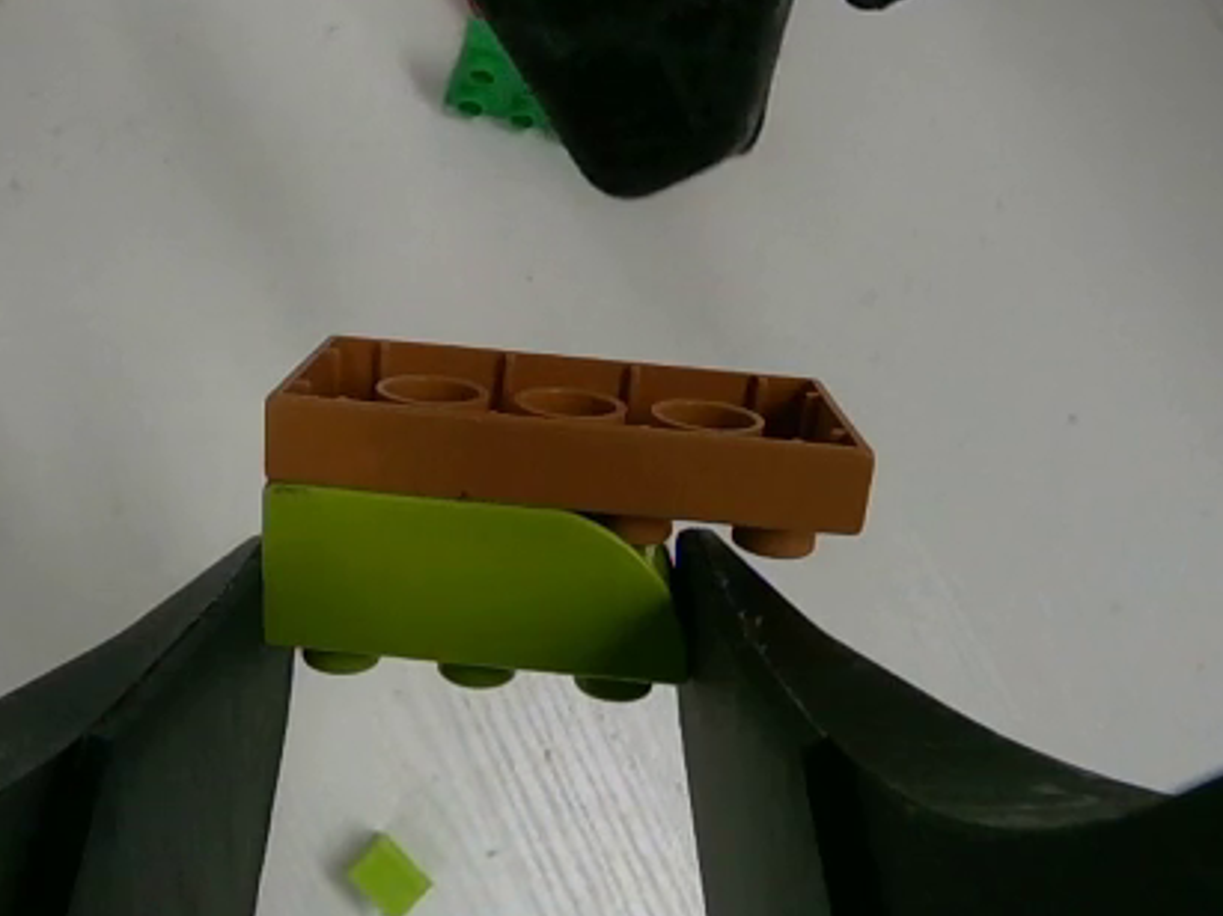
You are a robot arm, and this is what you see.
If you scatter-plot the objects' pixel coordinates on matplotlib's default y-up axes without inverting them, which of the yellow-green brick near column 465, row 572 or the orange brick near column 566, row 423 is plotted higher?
the yellow-green brick
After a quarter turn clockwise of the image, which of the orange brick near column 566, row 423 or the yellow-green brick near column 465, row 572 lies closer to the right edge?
the orange brick
